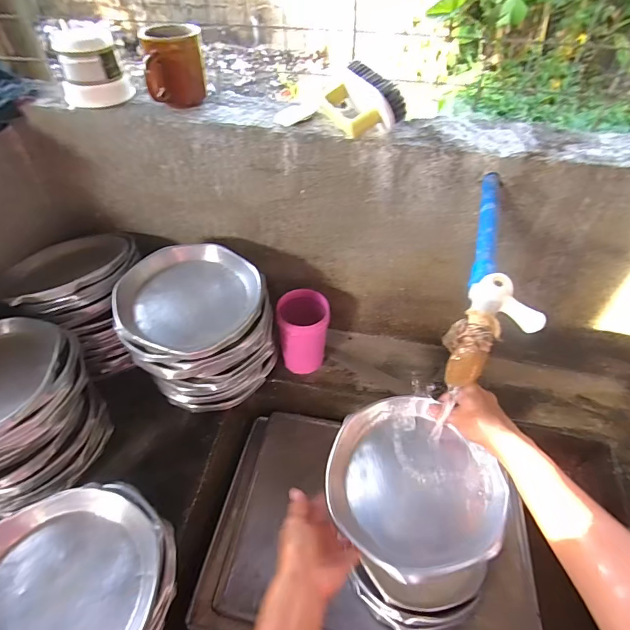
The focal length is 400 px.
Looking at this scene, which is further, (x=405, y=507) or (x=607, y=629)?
(x=405, y=507)

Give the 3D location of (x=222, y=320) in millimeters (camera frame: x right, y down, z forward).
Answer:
(-131, 8, 575)

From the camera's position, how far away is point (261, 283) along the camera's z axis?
59.8 centimetres

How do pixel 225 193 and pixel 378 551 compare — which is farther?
pixel 225 193

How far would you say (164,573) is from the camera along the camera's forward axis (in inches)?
17.52

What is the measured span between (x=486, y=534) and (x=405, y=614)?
18.4 cm

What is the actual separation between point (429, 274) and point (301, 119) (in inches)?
12.18

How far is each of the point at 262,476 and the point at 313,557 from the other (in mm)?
312

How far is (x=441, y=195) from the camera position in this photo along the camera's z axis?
1.822ft

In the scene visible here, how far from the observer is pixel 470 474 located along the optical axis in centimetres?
48.0

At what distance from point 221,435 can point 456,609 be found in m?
0.413

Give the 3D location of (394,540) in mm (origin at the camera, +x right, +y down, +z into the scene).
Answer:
(90, 255, 458)

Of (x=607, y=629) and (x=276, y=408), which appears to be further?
(x=276, y=408)

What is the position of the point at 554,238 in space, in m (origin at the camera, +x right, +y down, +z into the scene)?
(0.337, -0.108, 0.570)

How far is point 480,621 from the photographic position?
0.564 metres

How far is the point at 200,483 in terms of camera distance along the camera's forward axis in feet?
2.048

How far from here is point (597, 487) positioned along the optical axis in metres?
0.633

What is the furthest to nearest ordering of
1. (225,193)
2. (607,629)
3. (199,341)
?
(225,193) → (199,341) → (607,629)

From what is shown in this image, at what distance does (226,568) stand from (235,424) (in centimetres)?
21.9

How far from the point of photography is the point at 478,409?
460 millimetres

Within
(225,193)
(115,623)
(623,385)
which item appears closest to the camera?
(115,623)

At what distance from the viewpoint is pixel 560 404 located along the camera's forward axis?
702 mm

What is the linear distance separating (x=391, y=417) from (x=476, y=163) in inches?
13.60
